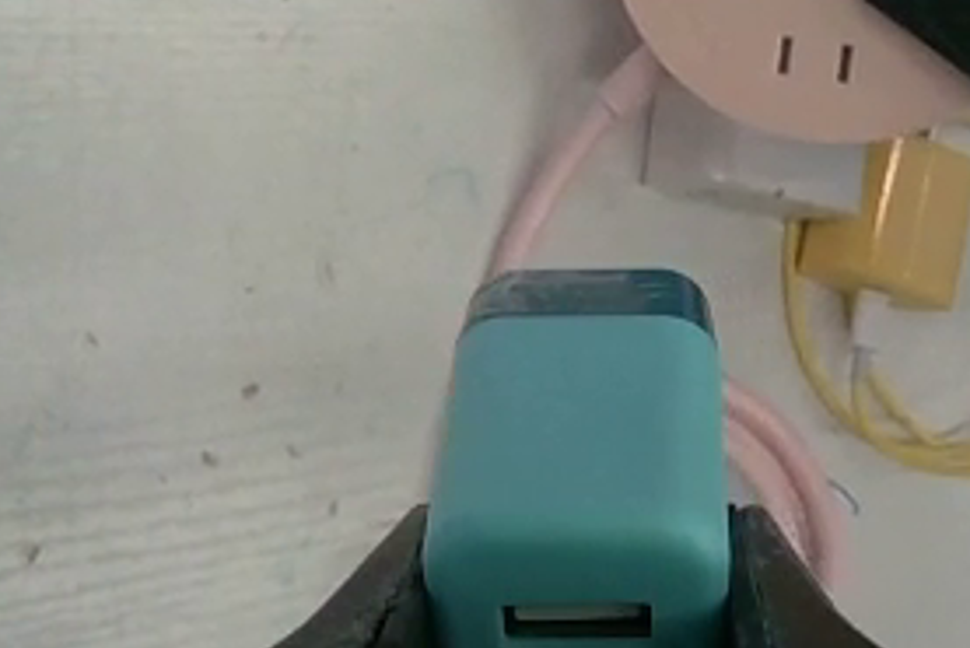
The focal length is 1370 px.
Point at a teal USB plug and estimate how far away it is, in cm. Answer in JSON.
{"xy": [576, 513], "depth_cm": 11.5}
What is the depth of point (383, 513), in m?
0.29
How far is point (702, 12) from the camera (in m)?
0.28
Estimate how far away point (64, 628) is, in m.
0.25
